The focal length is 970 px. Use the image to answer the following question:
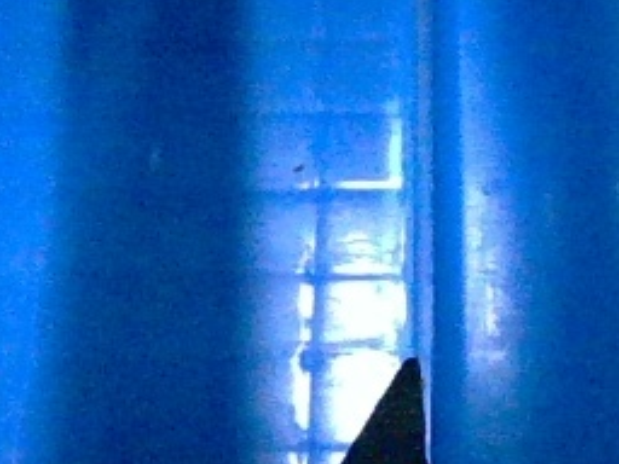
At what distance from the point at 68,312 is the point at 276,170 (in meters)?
0.059

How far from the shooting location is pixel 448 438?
75mm

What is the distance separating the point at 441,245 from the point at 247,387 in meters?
0.154

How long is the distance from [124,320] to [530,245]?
0.172 metres

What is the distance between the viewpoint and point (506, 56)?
8.0cm

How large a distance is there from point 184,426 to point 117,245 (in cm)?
4.7

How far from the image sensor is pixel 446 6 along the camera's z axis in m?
0.083

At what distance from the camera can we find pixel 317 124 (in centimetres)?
24.5

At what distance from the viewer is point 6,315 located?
23.9 cm

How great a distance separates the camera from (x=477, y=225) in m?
0.077

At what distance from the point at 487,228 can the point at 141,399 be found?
0.541 feet

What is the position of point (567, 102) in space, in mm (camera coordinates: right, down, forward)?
(22, -11, 79)

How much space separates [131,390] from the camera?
0.754ft

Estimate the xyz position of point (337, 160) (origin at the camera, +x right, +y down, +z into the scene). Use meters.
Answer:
(0.007, -0.018, 0.242)

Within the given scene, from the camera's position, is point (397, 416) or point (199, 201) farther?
point (199, 201)

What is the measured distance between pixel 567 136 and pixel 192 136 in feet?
0.583

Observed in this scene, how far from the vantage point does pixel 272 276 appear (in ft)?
0.772

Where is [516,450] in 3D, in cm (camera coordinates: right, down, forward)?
(1.5, 1.6, 7.2)

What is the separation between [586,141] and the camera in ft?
0.255

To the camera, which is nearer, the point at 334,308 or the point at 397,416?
the point at 397,416
